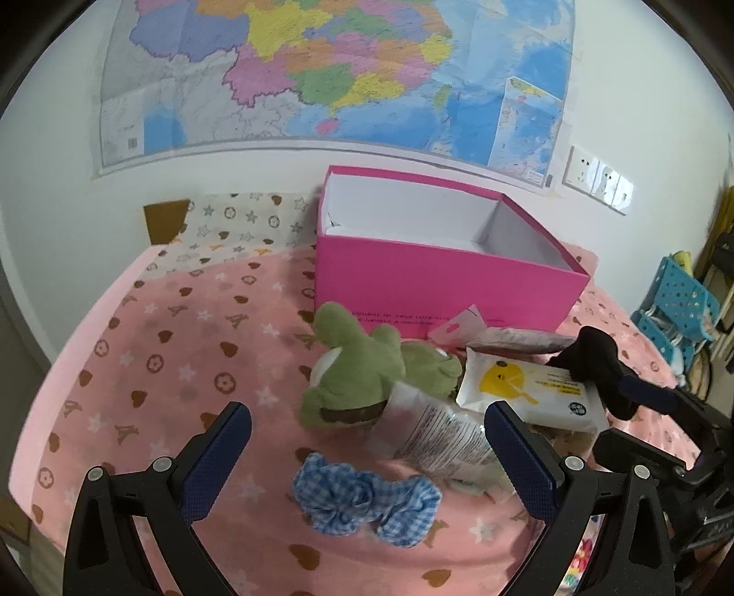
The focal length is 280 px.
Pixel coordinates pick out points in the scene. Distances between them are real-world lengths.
**What distance separates the spot at pixel 321,125 from the spot at pixel 549,127?**
40.2 cm.

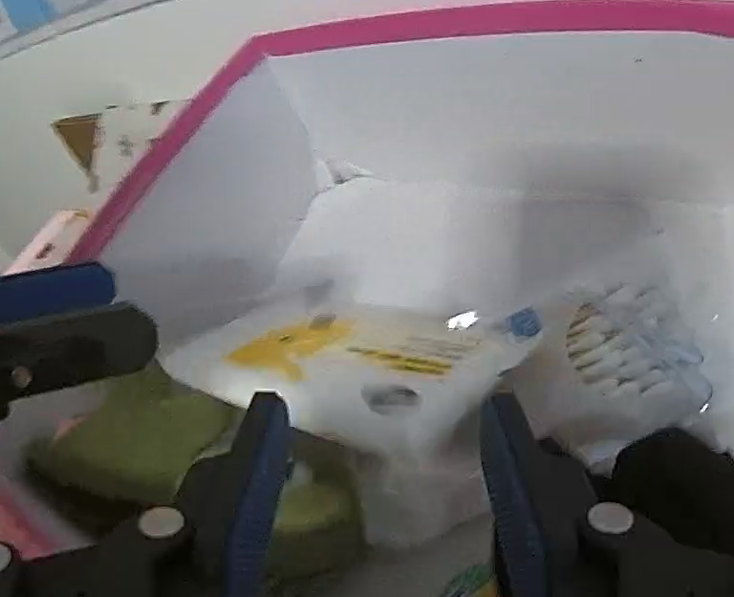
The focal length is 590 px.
**What distance separates the spot at pixel 327,574 from the spot at pixel 246,100?**
22.0 cm.

